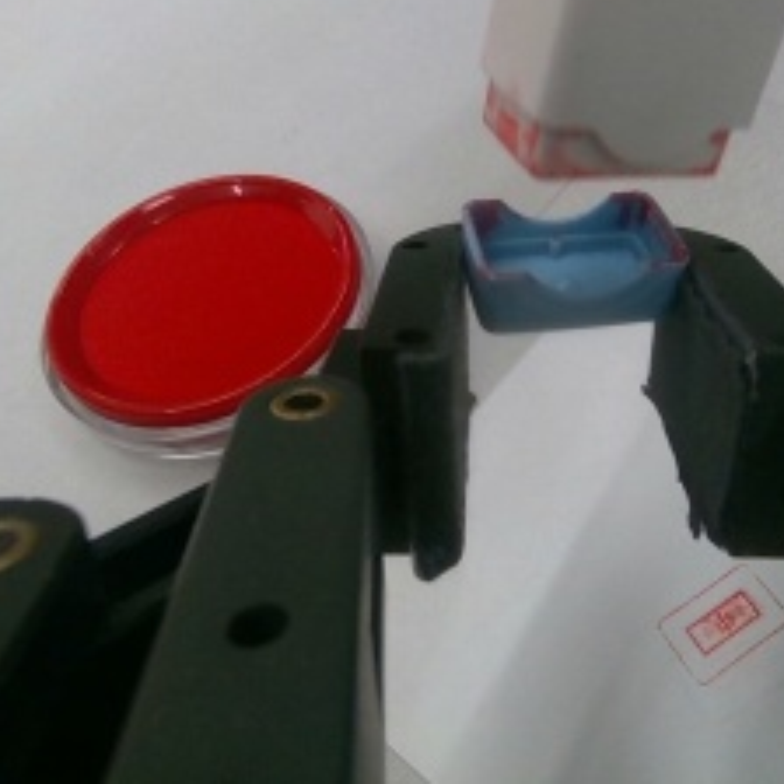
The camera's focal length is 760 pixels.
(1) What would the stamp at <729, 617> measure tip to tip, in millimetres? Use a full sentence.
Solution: The longest visible dimension of the stamp at <729, 617> is 22 mm.
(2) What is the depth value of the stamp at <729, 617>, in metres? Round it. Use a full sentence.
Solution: Looking through the camera, the stamp at <729, 617> is about 0.14 m away.
